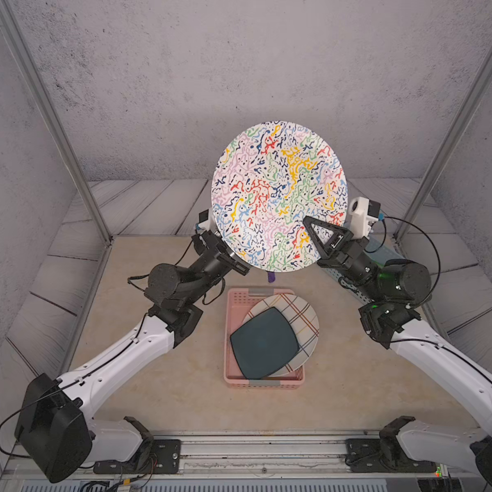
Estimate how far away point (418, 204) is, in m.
1.13
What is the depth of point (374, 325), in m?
0.55
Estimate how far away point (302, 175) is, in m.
0.54
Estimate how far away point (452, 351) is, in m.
0.48
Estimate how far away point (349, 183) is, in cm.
109.0
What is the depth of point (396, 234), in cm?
125.5
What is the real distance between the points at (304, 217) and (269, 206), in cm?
6.9
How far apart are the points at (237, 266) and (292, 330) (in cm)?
39.6
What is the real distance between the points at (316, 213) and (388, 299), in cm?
19.1
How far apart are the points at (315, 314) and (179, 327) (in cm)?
45.8
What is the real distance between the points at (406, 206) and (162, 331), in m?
1.05
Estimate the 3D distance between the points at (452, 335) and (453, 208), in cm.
40.4
